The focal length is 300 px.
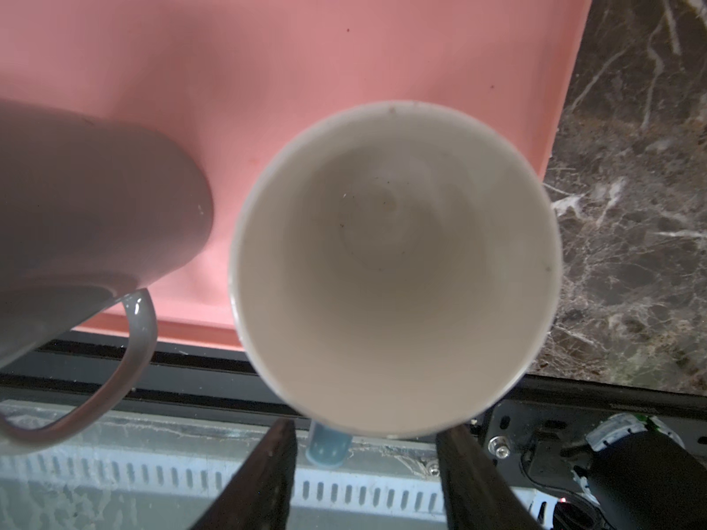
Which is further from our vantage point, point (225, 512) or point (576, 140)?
point (576, 140)

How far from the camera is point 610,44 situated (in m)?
0.144

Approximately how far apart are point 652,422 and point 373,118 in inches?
10.27

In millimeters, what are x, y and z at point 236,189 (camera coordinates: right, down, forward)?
(-66, -40, 171)

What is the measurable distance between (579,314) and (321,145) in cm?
20.1

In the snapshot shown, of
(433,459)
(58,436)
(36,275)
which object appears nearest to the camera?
(36,275)

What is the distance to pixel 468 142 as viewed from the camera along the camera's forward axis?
67 mm

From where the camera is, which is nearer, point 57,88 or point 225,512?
point 225,512

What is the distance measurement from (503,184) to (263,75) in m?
0.137

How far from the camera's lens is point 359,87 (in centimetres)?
15.3

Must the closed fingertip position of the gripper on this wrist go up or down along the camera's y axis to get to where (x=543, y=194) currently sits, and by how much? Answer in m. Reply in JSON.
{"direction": "up", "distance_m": 0.065}

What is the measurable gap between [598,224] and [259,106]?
0.665ft

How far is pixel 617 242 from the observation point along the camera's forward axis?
0.171 meters

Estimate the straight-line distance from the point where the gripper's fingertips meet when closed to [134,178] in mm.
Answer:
124

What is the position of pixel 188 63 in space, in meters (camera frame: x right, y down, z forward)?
(-0.084, -0.096, 0.155)

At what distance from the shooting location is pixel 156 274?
5.69 inches

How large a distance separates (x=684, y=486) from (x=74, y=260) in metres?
0.292

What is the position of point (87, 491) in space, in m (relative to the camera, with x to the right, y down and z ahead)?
(-0.204, 0.163, 0.239)

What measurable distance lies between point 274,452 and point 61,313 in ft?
0.254

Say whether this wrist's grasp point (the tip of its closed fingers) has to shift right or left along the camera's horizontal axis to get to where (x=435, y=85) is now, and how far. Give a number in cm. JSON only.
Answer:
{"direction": "right", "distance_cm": 3.9}

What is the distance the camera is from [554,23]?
0.458ft

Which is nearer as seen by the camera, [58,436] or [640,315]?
[58,436]

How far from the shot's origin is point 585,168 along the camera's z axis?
0.161m

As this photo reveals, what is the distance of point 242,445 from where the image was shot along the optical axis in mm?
220

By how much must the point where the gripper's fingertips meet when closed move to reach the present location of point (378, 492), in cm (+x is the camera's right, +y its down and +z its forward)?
(1.6, 11.3, 13.2)

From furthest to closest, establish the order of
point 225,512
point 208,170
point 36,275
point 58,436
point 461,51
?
point 208,170
point 461,51
point 58,436
point 36,275
point 225,512

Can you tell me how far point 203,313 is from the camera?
0.193 meters
